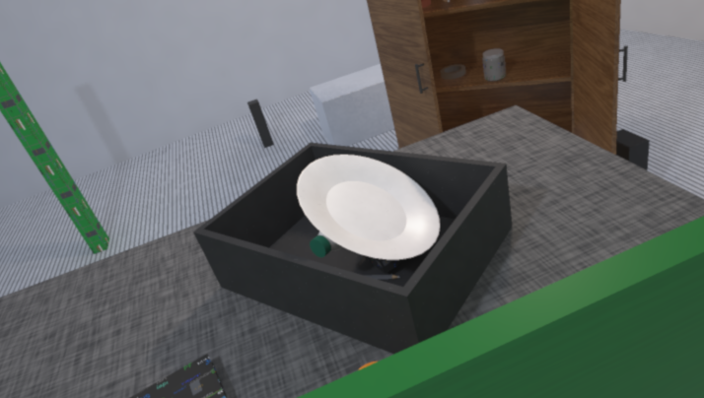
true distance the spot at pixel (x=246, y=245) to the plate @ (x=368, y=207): 189 mm
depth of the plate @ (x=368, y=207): 774 mm
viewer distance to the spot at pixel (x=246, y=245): 739 mm
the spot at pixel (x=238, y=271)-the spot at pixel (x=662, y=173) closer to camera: the spot at pixel (x=238, y=271)
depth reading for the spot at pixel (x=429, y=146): 1119 mm
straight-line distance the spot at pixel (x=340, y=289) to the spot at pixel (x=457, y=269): 159 mm
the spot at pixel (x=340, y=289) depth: 646 mm
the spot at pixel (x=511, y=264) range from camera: 744 mm
